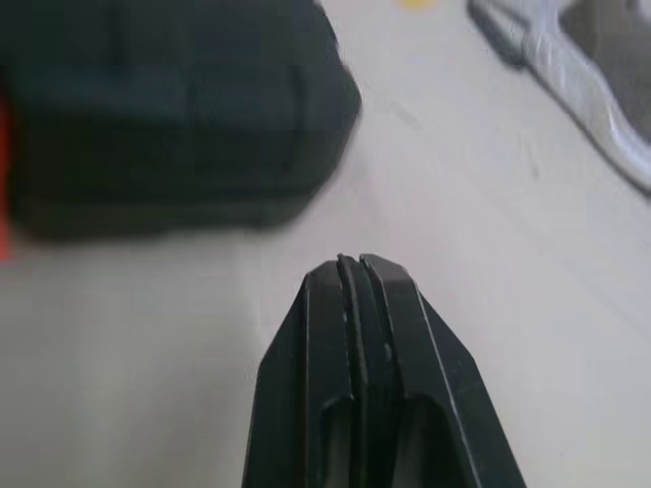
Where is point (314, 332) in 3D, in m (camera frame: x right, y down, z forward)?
(-0.002, 0.014, 0.063)

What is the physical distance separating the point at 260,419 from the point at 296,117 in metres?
0.114

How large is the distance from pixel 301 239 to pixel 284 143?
0.114ft

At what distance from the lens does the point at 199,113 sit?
12.7 centimetres

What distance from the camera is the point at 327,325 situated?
6.5cm

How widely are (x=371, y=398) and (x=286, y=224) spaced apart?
0.325 feet

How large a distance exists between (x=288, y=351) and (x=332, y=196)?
0.108m

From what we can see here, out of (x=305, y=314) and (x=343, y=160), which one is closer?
(x=305, y=314)

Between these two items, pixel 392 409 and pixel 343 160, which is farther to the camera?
pixel 343 160

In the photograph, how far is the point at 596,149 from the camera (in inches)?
12.80

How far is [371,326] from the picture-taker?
65mm

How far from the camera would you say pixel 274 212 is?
14.8 centimetres

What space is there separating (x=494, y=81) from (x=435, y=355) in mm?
338

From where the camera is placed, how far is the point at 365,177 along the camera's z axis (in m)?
0.179

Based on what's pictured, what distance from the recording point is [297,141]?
14.5 cm

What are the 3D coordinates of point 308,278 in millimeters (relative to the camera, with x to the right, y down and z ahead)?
(-3, 6, 76)

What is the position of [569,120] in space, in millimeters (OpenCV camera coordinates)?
(209, -109, 340)

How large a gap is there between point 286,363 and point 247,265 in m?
0.075

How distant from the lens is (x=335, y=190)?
0.167 m

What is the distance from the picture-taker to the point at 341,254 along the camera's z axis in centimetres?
14.7
